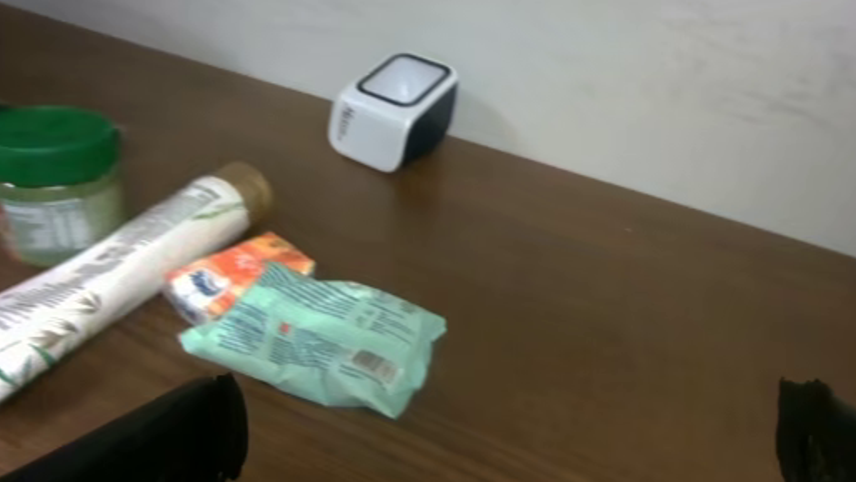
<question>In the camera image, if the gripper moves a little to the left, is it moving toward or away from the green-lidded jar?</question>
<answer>toward</answer>
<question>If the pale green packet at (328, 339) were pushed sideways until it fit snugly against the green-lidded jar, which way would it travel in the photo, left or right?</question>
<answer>left</answer>
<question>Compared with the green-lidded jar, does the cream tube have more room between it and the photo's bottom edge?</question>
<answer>no</answer>
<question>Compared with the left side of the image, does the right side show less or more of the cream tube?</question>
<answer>less</answer>
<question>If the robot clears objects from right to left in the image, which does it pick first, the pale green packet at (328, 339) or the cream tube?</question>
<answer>the pale green packet</answer>
